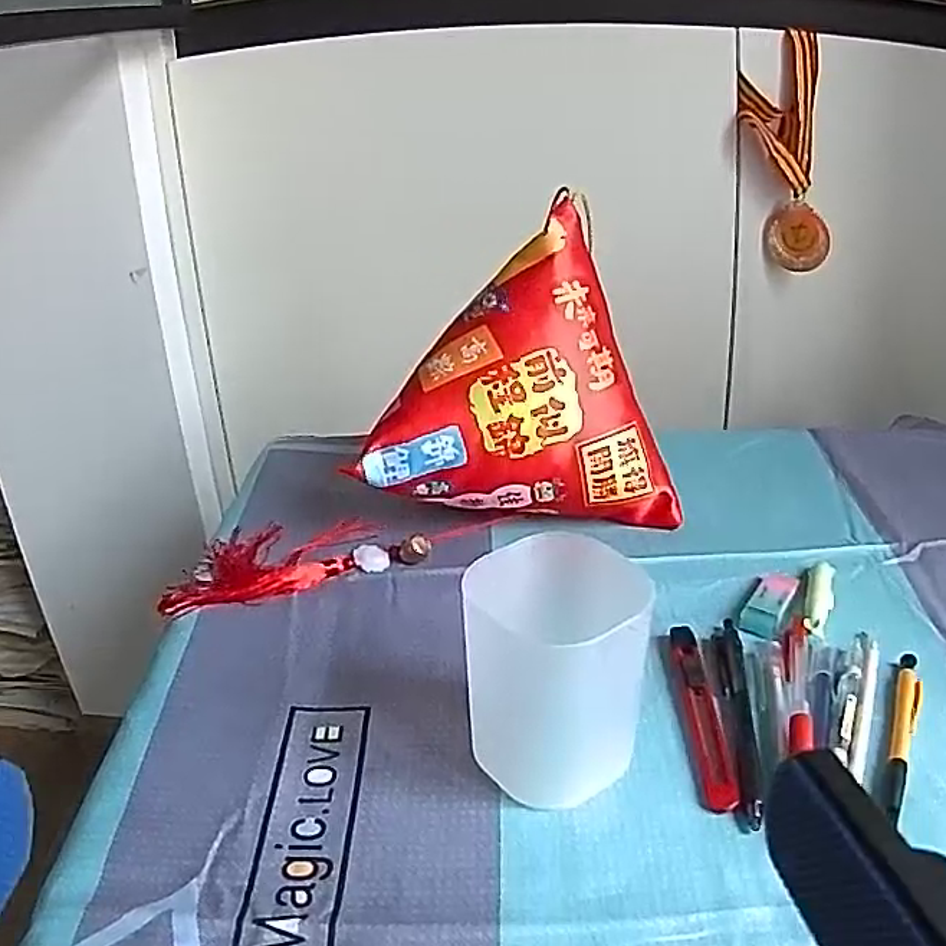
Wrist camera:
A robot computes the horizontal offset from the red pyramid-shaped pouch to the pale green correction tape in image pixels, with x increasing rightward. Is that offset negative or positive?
positive
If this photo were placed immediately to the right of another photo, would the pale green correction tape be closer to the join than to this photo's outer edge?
no
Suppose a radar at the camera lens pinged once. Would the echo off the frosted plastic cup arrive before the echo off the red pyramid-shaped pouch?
yes
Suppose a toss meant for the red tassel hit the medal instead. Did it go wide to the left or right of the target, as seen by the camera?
right
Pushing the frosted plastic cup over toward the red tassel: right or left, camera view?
left
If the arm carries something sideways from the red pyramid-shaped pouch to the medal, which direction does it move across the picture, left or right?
right
